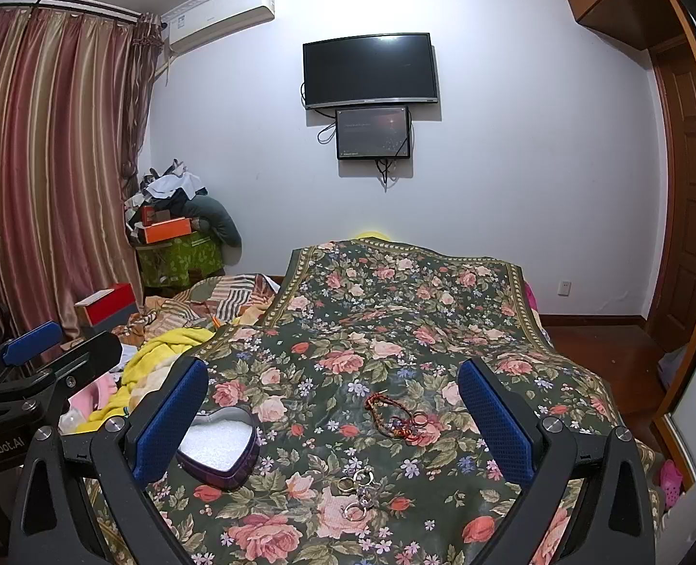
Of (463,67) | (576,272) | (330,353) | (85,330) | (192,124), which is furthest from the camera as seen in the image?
(192,124)

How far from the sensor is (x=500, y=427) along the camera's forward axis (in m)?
0.077

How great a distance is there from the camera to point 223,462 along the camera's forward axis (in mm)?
237

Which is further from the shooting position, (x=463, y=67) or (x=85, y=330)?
(x=463, y=67)

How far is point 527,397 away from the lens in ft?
0.960

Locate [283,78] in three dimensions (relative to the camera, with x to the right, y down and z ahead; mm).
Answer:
(-374, -1234, 1467)

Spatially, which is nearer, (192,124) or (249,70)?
(249,70)

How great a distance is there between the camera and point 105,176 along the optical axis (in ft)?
4.392

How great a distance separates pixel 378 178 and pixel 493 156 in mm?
665

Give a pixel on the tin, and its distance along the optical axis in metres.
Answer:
(218,447), 0.258 metres

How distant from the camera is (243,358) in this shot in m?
0.454

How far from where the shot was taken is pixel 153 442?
0.202 ft

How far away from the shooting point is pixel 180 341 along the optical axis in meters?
0.575

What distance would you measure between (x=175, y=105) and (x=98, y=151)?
0.691 m

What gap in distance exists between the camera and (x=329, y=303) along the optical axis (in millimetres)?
782

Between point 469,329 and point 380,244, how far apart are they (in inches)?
17.68

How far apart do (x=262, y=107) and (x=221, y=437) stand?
71.90 inches

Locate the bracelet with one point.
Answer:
[398,414]

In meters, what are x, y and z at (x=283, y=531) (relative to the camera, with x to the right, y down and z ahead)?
(-0.054, 0.226, 0.195)
